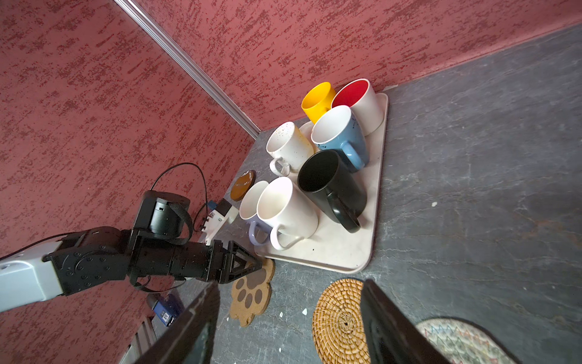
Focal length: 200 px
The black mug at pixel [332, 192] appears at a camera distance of 29.9 cm.
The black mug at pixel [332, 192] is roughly 6.9 cm across.
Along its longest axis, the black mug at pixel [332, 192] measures 12.2 cm.
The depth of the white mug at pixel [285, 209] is 32.3 cm.
